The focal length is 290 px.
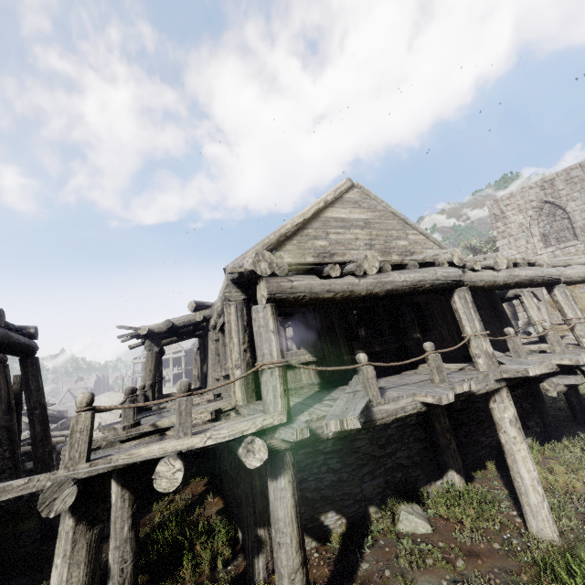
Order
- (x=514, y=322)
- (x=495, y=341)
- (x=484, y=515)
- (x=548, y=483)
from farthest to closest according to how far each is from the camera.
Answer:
(x=514, y=322), (x=495, y=341), (x=548, y=483), (x=484, y=515)

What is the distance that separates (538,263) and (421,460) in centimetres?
637

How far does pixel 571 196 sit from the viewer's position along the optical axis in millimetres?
16859

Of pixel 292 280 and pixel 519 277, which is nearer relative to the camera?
pixel 292 280

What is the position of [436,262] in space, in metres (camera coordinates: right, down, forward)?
(3.27, -0.68, 6.65)

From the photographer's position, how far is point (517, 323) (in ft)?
66.2

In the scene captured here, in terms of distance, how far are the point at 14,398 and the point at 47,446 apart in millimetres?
7344

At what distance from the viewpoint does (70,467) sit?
3107mm

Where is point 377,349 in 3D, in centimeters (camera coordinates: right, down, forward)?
(222, 148, 758)

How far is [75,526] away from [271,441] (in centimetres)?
221

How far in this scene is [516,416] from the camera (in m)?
5.59

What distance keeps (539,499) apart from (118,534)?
7.27 m

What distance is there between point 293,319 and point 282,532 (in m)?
4.38

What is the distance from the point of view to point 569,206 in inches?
667

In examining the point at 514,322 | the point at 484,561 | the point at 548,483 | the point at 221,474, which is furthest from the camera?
the point at 514,322

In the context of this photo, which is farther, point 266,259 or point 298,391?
point 298,391

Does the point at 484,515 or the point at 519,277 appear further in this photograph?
the point at 519,277

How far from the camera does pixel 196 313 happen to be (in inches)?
421

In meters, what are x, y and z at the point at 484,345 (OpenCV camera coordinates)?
(3.93, 1.07, 5.98)

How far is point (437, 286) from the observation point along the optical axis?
6.15 meters

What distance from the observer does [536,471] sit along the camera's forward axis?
5.32 meters

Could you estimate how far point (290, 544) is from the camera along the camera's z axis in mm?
3641

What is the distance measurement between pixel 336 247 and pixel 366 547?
22.8 feet
